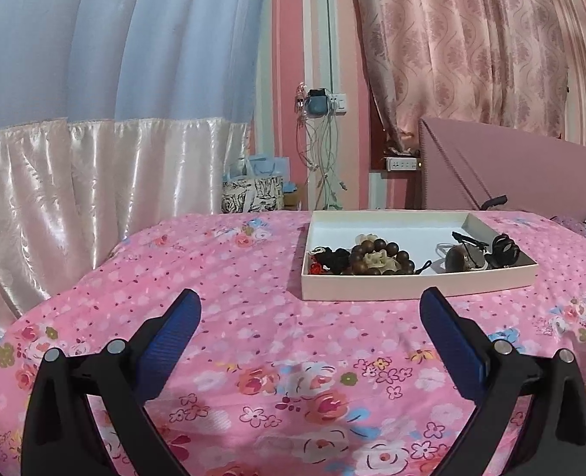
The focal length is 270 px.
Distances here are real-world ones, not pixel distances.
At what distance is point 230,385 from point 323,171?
1113mm

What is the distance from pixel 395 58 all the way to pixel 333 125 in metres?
0.447

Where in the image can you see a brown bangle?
[457, 258]

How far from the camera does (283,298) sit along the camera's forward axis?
0.999ft

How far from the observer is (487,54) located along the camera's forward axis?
81.7 centimetres

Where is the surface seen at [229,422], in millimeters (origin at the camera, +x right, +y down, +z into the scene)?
(-46, 131, 153)

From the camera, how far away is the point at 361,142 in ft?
3.715

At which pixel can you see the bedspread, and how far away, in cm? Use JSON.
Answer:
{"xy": [265, 351], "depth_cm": 22.5}

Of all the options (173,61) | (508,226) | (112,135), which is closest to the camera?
(112,135)

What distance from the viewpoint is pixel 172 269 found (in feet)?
1.152

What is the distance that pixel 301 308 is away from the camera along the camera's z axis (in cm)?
28.6

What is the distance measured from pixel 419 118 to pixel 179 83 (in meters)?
1.028

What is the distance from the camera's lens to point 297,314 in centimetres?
27.7

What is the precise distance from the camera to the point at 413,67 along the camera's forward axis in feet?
3.055

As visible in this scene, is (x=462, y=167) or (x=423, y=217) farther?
(x=462, y=167)

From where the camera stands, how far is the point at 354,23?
917mm

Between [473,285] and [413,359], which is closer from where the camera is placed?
[413,359]

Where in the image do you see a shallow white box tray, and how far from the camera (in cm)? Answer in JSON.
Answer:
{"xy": [416, 284], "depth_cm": 27.5}

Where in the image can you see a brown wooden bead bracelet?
[384,258]

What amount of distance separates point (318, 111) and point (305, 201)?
1.389 feet

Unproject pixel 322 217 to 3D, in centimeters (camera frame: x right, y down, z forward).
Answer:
(5.6, -4.0, 50.4)
